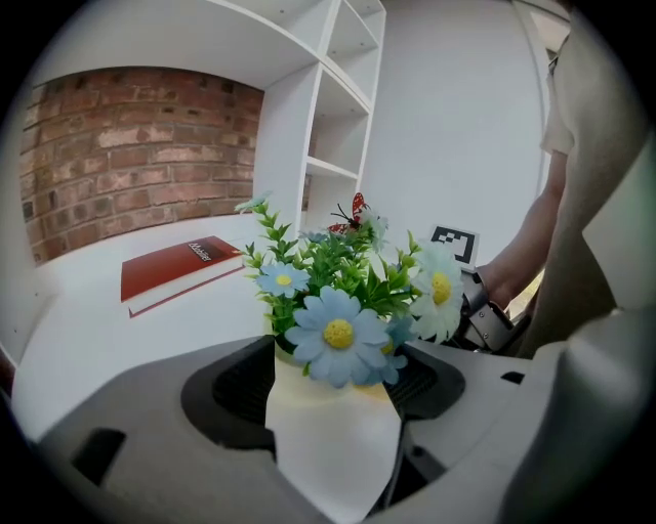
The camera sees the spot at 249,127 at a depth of 40.9 cm.
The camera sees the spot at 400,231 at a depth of 79.8 cm.
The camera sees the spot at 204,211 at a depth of 42.0 cm.
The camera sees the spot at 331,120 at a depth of 49.3 cm.
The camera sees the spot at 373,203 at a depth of 84.0 cm.
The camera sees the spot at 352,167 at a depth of 51.8 cm.
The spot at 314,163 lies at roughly 33.7 cm from the camera.
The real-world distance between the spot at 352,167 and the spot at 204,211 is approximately 54.0 cm.
